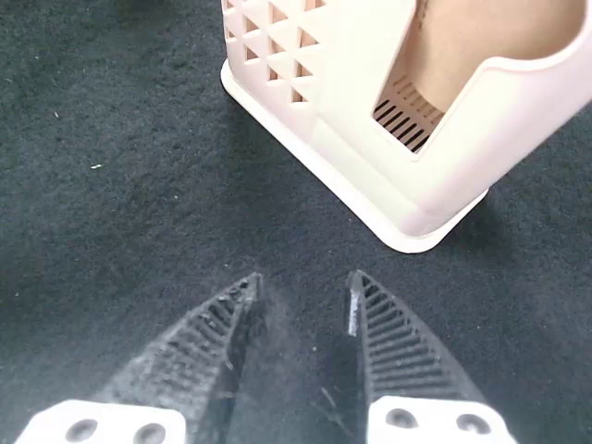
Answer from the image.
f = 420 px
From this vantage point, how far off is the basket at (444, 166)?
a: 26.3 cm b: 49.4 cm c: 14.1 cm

c

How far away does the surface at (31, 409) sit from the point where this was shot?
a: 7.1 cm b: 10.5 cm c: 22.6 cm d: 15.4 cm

d

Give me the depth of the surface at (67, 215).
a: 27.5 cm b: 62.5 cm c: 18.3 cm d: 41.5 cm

c

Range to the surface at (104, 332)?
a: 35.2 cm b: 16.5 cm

b

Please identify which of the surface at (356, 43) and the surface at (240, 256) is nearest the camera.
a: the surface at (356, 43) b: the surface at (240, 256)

a

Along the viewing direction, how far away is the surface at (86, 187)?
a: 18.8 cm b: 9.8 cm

a

